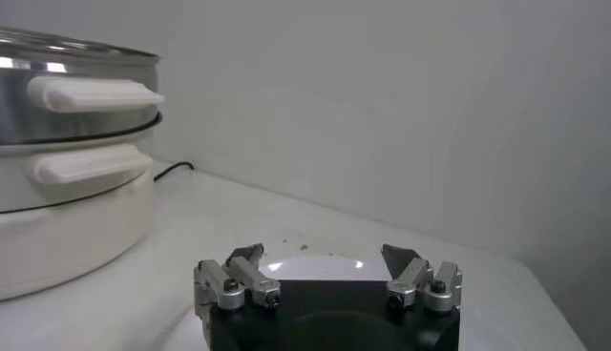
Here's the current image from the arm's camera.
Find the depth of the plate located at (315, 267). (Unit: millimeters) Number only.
374
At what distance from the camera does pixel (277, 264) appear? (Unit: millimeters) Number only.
368
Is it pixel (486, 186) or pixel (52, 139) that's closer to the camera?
pixel (52, 139)
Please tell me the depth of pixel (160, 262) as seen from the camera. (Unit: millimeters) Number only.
366
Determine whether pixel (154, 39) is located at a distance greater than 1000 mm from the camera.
no
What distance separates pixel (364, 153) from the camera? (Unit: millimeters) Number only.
539
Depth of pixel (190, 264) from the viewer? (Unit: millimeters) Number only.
371
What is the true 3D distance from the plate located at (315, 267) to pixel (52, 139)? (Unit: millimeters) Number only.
283
